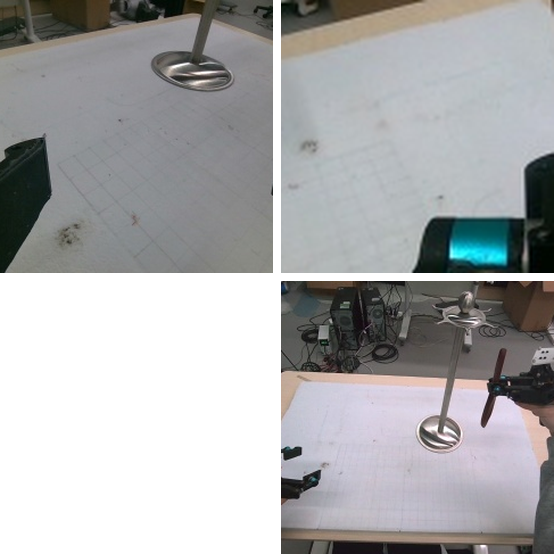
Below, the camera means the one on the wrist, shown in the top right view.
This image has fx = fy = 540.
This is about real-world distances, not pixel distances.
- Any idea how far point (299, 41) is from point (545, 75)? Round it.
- Approximately 33cm
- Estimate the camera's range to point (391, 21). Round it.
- Approximately 77cm
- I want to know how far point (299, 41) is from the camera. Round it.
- Approximately 76cm
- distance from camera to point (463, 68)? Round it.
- Approximately 64cm
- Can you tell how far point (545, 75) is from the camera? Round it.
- Approximately 60cm
